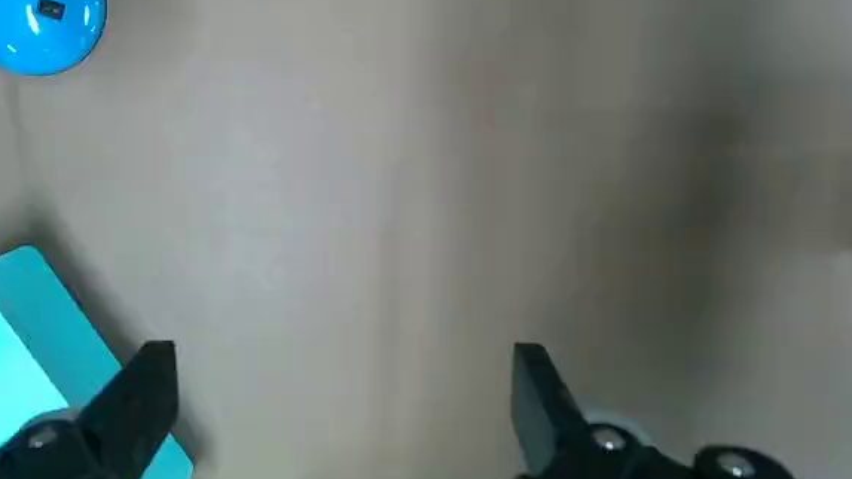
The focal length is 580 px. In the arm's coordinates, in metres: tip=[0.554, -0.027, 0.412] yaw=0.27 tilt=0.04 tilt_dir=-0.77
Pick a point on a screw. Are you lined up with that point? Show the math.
Screw: pixel (730, 461)
Spot straight below the gripper: (368, 147)
Offset right in the picture ≈ 0.063 m
Offset up in the picture ≈ 0.015 m, after correcting for the viewing angle (in raw pixels, the point is below the landing spot)
Picture right, in the arm's axes = (cos(yaw), sin(yaw)) = (cos(0.27), sin(0.27)) = (0.964, 0.267)
Picture up, in the arm's axes = (-sin(yaw), cos(yaw)) = (-0.267, 0.964)
Move = offset right × picture right + offset up × picture up = 0.063 × (0.964, 0.267) + 0.015 × (-0.267, 0.964) = (0.057, 0.031) m
New position = tip + move = (0.554, -0.027) + (0.057, 0.031) = (0.611, 0.004) m
Length of the move = √(0.057² + 0.031²) = 0.065 m
Lined up (within 0.02 m)? 0.065 ≥ 0.02, so no
